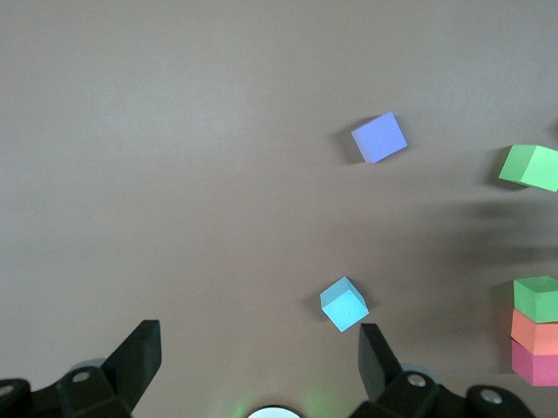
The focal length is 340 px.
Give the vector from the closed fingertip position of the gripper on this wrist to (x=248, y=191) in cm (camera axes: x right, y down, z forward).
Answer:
(-4.9, -10.2, 45.1)

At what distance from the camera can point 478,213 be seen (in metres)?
0.607

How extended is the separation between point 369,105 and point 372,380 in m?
0.522

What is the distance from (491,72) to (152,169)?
0.607 metres

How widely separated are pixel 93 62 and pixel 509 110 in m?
0.715

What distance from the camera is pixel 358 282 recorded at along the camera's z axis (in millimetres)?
645

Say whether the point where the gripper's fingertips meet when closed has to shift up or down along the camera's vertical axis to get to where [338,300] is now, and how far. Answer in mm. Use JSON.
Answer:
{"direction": "down", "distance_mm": 90}

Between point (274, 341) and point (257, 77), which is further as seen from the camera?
point (274, 341)

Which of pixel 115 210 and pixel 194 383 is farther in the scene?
pixel 194 383

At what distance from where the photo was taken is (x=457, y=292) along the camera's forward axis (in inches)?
25.22

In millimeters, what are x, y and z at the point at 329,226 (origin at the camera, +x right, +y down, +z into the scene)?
(87, 26, 624)

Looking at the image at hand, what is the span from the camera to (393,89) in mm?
568

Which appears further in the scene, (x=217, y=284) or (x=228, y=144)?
(x=217, y=284)

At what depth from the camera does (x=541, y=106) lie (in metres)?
0.563

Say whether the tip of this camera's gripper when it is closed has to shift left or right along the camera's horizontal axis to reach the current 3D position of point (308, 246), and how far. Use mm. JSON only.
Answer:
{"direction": "right", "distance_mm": 60}

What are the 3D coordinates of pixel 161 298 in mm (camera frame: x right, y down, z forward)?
(-238, 170, 669)

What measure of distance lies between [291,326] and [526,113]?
567 mm

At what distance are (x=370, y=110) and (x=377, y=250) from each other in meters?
0.253

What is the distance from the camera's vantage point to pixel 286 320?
2.193 ft

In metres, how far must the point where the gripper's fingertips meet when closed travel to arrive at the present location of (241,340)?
0.558

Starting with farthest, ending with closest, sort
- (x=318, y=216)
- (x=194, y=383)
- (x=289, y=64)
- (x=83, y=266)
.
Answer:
(x=194, y=383) → (x=83, y=266) → (x=318, y=216) → (x=289, y=64)

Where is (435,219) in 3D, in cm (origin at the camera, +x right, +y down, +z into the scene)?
(28.0, 1.3, 61.3)

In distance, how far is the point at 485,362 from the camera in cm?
67.0

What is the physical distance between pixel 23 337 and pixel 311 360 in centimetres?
60.4

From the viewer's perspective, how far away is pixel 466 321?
2.142ft

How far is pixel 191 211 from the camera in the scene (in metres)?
0.628

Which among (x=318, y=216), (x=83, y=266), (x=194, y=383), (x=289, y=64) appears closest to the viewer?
(x=289, y=64)
